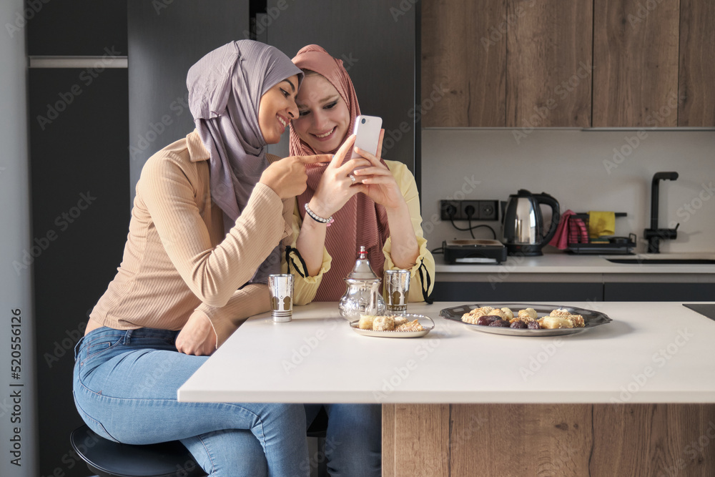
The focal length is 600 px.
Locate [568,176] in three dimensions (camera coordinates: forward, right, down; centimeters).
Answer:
(291, 102, -30)

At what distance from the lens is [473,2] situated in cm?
253

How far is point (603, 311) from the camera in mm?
1335

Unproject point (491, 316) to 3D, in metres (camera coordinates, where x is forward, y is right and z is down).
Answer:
(1.14, 0.25, 0.15)

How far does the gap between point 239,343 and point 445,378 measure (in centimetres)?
39

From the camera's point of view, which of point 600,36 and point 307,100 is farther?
point 600,36

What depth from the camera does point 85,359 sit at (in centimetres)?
126

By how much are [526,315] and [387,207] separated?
0.47 metres

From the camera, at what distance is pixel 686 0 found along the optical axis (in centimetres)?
254

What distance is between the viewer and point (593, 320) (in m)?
1.17

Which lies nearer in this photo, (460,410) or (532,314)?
(460,410)

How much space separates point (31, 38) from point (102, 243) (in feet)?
2.56

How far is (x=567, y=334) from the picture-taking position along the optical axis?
1087 mm

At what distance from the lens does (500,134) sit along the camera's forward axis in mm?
2893

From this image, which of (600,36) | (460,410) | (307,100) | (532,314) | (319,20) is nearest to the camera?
(460,410)

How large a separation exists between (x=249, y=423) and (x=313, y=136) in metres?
0.87

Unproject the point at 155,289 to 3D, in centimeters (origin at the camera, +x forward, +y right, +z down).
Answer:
(131, -44, 11)

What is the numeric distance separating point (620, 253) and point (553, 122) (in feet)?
2.20

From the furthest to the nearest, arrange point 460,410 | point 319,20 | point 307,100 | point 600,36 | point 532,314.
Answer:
point 600,36
point 319,20
point 307,100
point 532,314
point 460,410

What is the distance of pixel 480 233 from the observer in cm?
290

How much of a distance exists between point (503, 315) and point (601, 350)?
227 millimetres

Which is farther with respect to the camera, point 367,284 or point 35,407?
point 35,407

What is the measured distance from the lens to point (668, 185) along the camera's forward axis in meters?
2.90
